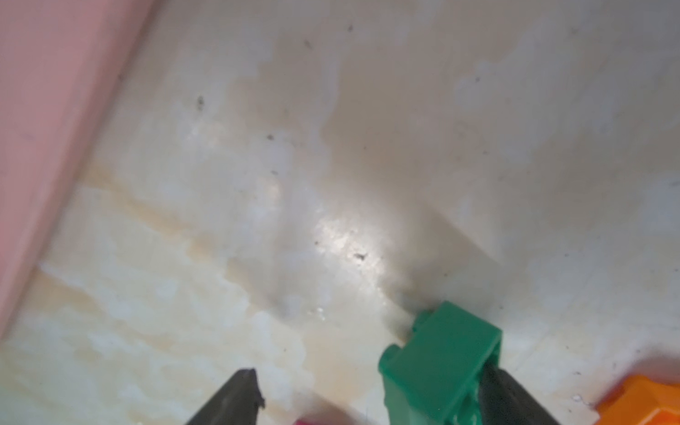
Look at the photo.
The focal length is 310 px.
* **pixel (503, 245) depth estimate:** 85 mm
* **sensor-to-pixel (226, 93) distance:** 74 mm
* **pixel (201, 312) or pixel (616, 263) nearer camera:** pixel (616, 263)
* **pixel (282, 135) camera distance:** 78 mm
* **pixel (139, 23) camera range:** 69 mm
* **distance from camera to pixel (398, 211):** 84 mm
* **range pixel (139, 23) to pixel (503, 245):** 103 mm
